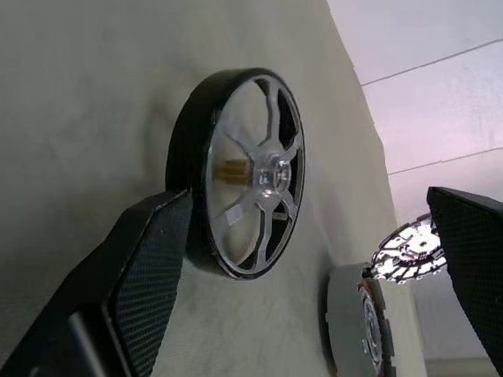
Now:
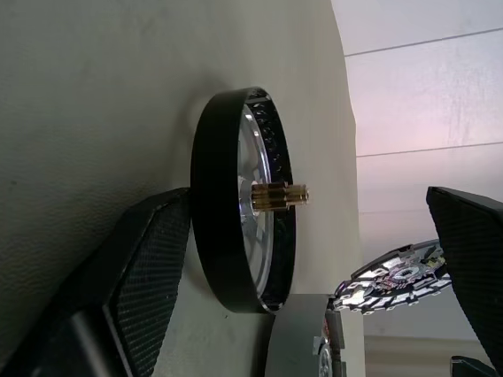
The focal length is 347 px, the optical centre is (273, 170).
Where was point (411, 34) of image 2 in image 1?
[419, 57]
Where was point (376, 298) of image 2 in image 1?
[405, 268]
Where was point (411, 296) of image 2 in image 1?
[433, 265]
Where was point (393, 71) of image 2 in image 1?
[409, 91]
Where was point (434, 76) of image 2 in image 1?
[448, 90]
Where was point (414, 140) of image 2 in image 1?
[443, 150]
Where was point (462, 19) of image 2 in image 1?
[463, 37]
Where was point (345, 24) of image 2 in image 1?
[359, 59]
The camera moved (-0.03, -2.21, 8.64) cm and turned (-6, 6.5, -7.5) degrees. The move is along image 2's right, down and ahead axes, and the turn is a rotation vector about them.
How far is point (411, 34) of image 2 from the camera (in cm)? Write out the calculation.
Match in image 1: (419, 57)
Lens distortion: small
Corrected for the turn = (419, 57) rotated by (6, -6.5, 7.5) degrees = (395, 39)
Parallax in x = 395 - 411 = -16 px
Pixels from centre = 395 - 273 = 122 px
Depth = (focal length * move right - pixels from centre * move ahead) / parallax = (347 * (-0.03) - 122 * 8.64) / (-16) = (-10.41 - 1054.08) / (-16) = -1064.49 / (-16) = 66.5 cm
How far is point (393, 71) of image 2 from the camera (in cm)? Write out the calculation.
Match in image 1: (409, 91)
Lens distortion: small
Corrected for the turn = (409, 91) rotated by (6, -6.5, 7.5) degrees = (380, 72)
Parallax in x = 380 - 393 = -13 px
Pixels from centre = 380 - 273 = 107 px
Depth = (focal length * move right - pixels from centre * move ahead) / parallax = (347 * (-0.03) - 107 * 8.64) / (-13) = (-10.41 - 924.48) / (-13) = -934.89 / (-13) = 71.9 cm
